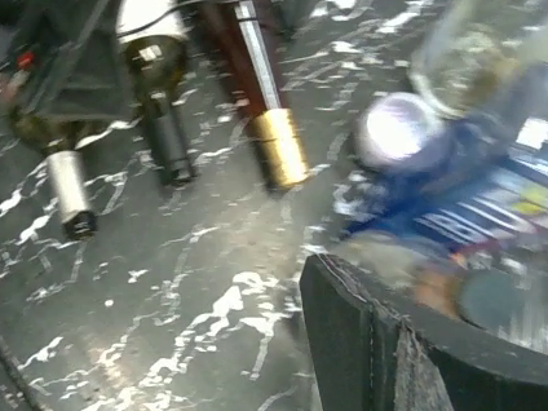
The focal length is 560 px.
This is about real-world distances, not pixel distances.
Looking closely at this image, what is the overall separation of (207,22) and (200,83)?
62 millimetres

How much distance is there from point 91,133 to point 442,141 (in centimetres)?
30.9

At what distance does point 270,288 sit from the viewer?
0.50 m

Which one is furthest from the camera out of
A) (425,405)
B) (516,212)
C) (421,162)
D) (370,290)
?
(421,162)

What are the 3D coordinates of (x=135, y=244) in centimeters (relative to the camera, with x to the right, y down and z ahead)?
(-12.5, 3.5, 49.2)

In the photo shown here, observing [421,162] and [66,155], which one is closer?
[421,162]

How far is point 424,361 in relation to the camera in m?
0.09

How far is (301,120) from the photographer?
52.7cm

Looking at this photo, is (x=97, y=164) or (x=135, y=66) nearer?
(x=135, y=66)

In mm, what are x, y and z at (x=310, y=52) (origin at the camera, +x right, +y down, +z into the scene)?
(33, -144, 538)

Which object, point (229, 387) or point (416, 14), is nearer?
point (229, 387)

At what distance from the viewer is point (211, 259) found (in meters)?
0.50

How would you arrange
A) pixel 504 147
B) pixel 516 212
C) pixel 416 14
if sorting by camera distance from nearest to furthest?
pixel 504 147
pixel 516 212
pixel 416 14

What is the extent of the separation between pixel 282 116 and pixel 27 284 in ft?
0.88

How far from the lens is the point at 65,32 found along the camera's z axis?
0.947ft

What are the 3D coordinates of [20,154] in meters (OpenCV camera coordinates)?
(-0.237, -0.048, 0.492)

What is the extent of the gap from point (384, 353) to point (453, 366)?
0.071ft

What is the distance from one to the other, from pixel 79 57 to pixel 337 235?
0.29 m

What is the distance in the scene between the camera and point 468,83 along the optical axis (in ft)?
1.59

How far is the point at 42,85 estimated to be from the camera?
0.982 feet

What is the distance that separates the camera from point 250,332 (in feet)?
1.62

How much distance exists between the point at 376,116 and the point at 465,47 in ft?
0.28

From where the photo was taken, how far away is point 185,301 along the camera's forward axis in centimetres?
49.0
